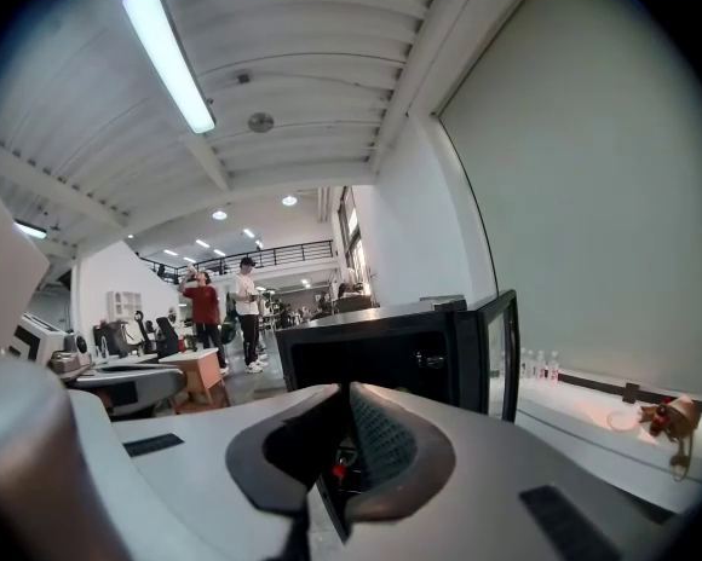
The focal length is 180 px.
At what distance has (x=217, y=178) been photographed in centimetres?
175.8

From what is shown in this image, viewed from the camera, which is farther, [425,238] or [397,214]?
[397,214]

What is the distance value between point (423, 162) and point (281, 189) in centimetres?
180.2

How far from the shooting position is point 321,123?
1.696 m

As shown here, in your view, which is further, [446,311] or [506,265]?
[506,265]

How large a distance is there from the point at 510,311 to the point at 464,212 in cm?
106.0

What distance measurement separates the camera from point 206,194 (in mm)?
1962

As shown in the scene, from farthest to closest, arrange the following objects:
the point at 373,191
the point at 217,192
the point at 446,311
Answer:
the point at 373,191
the point at 217,192
the point at 446,311

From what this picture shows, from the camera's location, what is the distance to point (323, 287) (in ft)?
15.191

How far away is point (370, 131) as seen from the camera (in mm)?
1928

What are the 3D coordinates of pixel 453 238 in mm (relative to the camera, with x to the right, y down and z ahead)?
(773, -322, 1284)

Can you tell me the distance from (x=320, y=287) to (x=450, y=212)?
375.1 centimetres

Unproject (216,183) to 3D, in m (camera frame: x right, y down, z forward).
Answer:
(-1.803, -1.350, 1.989)

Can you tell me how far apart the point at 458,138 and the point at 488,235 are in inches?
34.72

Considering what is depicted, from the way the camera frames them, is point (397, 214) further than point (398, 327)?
Yes

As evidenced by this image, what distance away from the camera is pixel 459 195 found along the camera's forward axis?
1239 mm

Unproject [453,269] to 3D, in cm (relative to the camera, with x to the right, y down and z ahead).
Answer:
(79.3, -9.6, 132.7)

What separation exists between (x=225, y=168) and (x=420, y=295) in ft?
9.278

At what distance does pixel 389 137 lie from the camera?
1836mm

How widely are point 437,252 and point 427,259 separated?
0.537 feet

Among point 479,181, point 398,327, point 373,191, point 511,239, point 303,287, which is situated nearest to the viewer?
point 398,327

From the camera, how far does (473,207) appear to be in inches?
48.79

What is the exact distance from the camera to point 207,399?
153.6 centimetres
